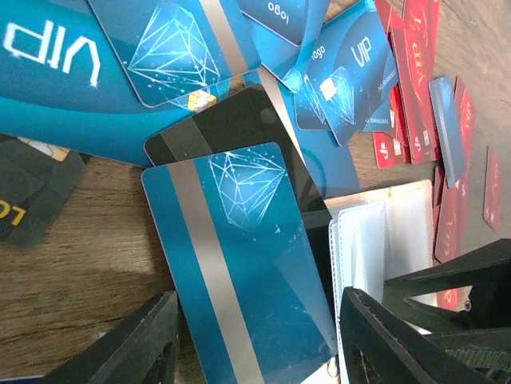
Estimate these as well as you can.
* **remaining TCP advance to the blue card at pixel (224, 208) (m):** 0.02
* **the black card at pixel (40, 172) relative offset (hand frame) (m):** 0.05 left, 0.04 up and 0.00 back
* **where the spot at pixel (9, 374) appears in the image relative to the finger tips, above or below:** below
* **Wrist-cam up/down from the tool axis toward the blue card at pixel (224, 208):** up
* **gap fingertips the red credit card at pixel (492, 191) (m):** 0.36
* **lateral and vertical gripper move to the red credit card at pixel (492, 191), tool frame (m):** 0.26 right and 0.07 down
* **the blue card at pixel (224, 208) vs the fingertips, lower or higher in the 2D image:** higher
